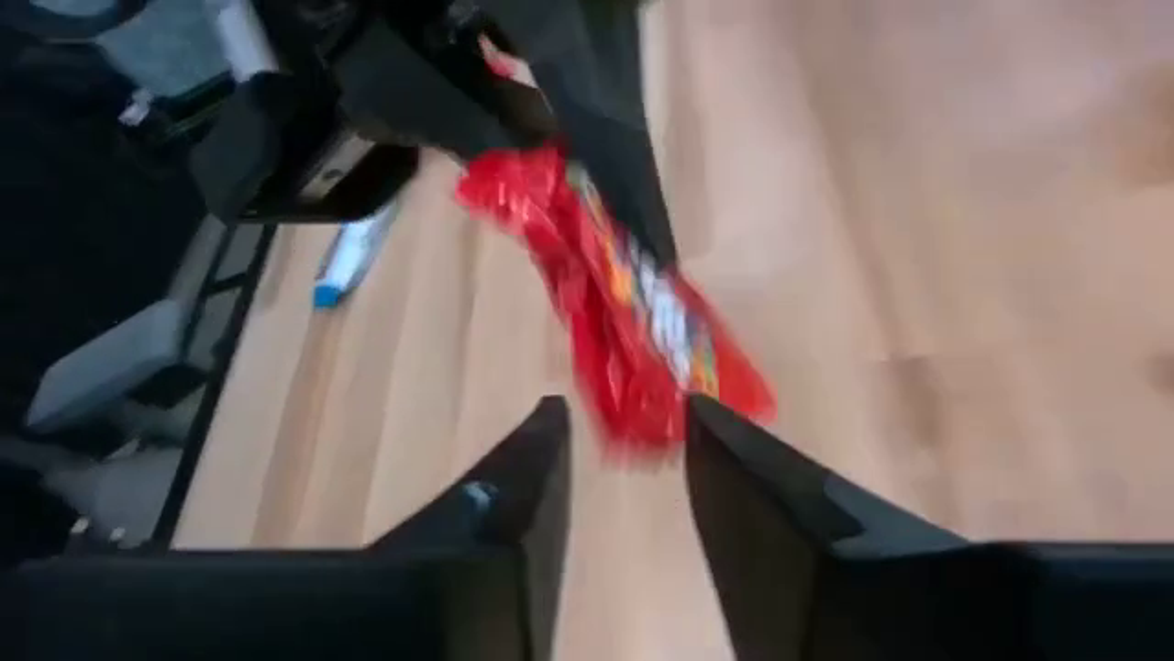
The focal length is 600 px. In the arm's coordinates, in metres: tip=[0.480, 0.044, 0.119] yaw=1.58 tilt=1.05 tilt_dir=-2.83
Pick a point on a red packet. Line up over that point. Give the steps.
Red packet: at (657, 351)
Spot straight below the gripper: (776, 567)
Offset right in the picture ≈ 0.002 m
Offset up in the picture ≈ 0.020 m
Picture right, in the arm's axes = (cos(yaw), sin(yaw)) = (cos(1.58), sin(1.58)) = (-0.009, 1.000)
Picture up, in the arm's axes = (-sin(yaw), cos(yaw)) = (-1.000, -0.009)
Move = offset right × picture right + offset up × picture up = 0.002 × (-0.009, 1.000) + 0.020 × (-1.000, -0.009) = (-0.020, 0.002) m
New position = tip + move = (0.480, 0.044) + (-0.020, 0.002) = (0.460, 0.046) m
Length of the move = √((-0.020)² + 0.002²) = 0.02010 m
Lined up before the move (within 0.02 m)? 0.02010 ≥ 0.02, so no
